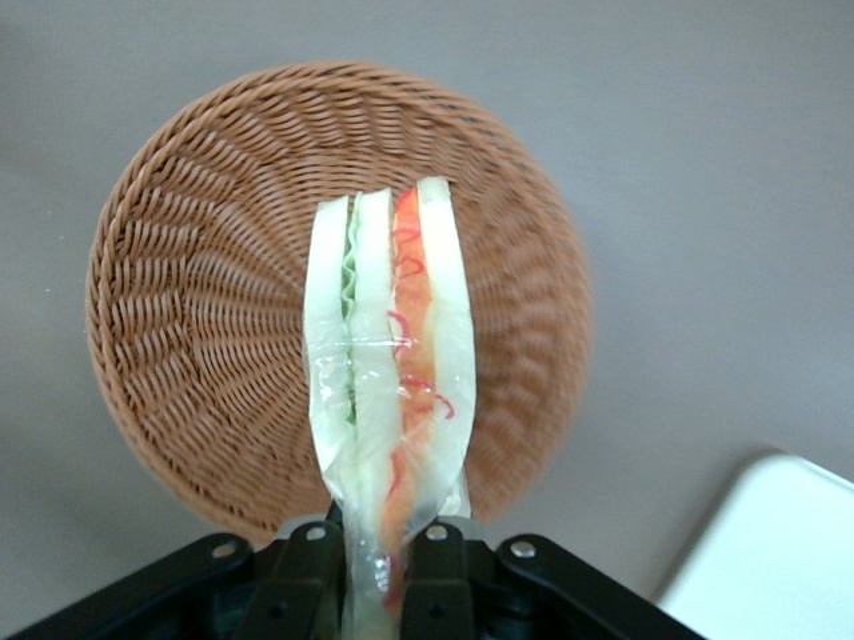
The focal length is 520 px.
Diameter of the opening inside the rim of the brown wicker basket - 10.5 inches
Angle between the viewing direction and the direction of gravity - 9 degrees
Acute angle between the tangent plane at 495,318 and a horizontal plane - 11 degrees
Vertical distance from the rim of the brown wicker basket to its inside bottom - 1.8 inches
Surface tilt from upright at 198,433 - 32 degrees
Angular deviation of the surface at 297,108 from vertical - 29 degrees
